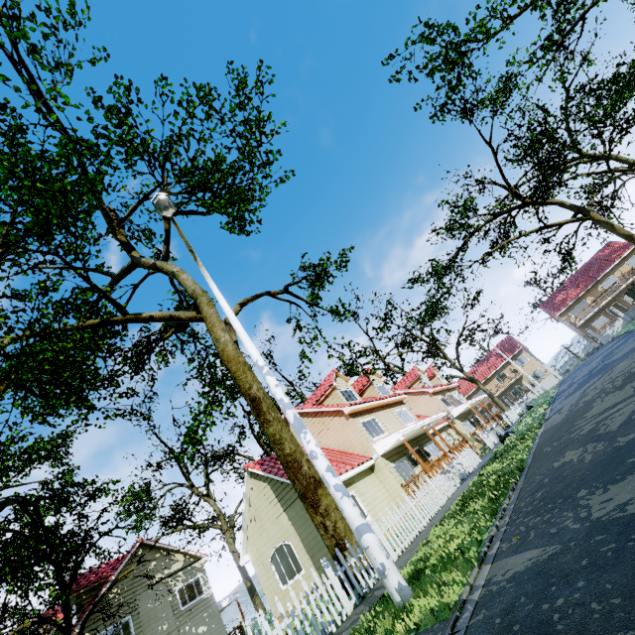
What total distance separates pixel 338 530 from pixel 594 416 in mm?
7808

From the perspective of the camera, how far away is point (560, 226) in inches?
691

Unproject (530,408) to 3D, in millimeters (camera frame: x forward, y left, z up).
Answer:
(25344, -16988, -7247)

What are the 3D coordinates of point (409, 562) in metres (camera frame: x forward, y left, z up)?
(7.25, -2.10, -5.59)

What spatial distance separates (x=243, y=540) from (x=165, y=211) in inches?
664

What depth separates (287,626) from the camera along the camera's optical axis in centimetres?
600

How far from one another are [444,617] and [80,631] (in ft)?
71.8

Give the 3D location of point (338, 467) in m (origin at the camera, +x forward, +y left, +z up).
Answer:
(16.25, -1.09, -7.69)

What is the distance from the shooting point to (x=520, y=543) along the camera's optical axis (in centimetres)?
404

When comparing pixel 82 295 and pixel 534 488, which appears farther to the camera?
pixel 82 295

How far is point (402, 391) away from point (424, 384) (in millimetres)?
2300

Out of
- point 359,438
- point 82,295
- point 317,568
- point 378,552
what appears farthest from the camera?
point 359,438

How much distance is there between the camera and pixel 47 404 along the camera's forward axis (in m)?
15.8

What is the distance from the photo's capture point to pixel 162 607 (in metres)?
21.9

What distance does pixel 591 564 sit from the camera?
2582 millimetres

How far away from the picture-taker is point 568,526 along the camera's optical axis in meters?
3.47

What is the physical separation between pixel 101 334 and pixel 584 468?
18289mm

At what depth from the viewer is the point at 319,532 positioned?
1033 cm

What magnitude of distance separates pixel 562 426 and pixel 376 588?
22.9 feet

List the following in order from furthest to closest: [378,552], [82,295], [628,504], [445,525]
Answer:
1. [82,295]
2. [445,525]
3. [378,552]
4. [628,504]

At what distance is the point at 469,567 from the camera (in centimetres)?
446

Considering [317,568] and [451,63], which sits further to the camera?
[451,63]

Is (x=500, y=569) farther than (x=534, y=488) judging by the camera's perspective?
No
